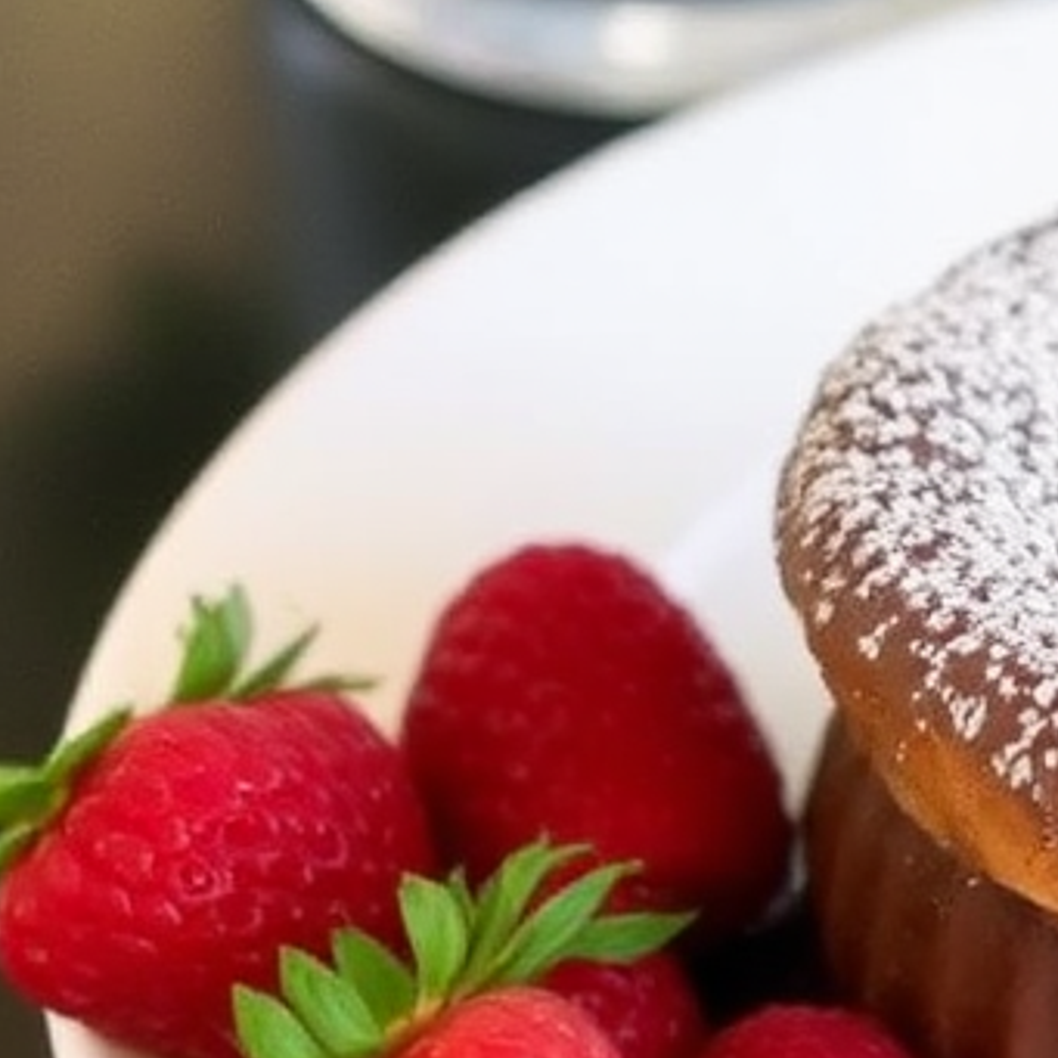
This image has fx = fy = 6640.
Let's figure out how wide the raspberry near x=597, y=733 is. Reply in plain English. Maybe 2.1 centimetres.
What's the distance to the raspberry near x=597, y=733 from the camera position? Reply in plain English. It's roughly 43.7 centimetres from the lens.
